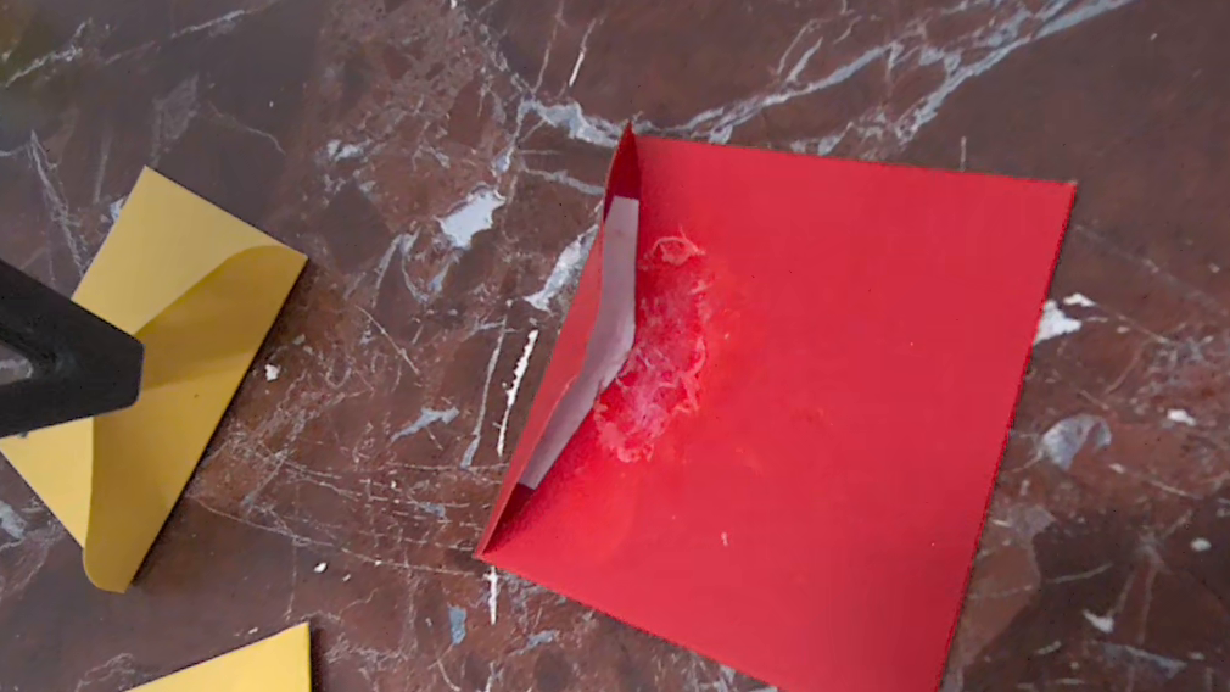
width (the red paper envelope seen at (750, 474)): 10.2 centimetres
